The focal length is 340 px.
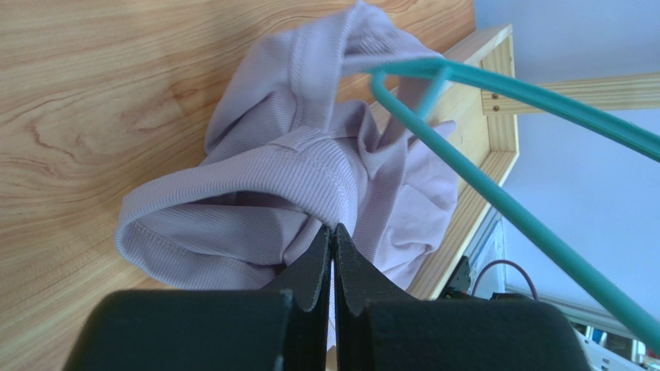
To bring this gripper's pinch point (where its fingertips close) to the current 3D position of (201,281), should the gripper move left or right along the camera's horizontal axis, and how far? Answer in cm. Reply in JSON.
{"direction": "left", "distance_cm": 7.4}

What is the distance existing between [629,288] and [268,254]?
787 mm

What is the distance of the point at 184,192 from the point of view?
0.495 feet

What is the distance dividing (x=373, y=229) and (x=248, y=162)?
0.485 feet

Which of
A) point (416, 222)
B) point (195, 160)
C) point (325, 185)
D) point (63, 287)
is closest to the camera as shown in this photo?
point (325, 185)

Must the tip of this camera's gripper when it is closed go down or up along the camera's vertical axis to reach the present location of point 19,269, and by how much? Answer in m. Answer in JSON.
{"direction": "down", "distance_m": 0.021}

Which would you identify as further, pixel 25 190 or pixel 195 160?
pixel 195 160

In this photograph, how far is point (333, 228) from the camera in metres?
0.141

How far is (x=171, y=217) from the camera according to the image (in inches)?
7.03

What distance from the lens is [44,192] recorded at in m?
0.168

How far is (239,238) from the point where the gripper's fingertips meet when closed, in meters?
0.073

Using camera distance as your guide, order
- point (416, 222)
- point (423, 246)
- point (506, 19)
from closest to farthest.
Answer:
1. point (416, 222)
2. point (423, 246)
3. point (506, 19)

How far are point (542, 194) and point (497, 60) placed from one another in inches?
11.81

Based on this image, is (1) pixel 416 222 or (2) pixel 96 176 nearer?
(2) pixel 96 176

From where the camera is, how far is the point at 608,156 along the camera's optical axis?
56.9 cm

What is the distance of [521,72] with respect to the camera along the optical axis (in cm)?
56.9

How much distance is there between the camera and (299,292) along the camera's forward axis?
0.249 feet

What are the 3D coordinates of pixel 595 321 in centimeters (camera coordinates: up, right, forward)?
(-28.4, 55.6, 70.7)

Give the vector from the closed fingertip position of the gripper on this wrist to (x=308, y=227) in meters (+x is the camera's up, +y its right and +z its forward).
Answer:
(-0.006, -0.016, 0.062)

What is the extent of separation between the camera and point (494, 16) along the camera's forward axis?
1.794 ft

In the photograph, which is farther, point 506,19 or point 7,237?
point 506,19

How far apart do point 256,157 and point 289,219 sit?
6.1cm

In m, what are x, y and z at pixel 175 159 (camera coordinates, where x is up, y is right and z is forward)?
(0.018, -0.103, 0.214)

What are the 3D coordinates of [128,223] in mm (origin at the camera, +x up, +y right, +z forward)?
(-17, -98, 157)

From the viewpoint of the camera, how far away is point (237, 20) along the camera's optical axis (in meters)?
0.237

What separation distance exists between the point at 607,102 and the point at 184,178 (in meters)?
0.572

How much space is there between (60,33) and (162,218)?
4.16 inches
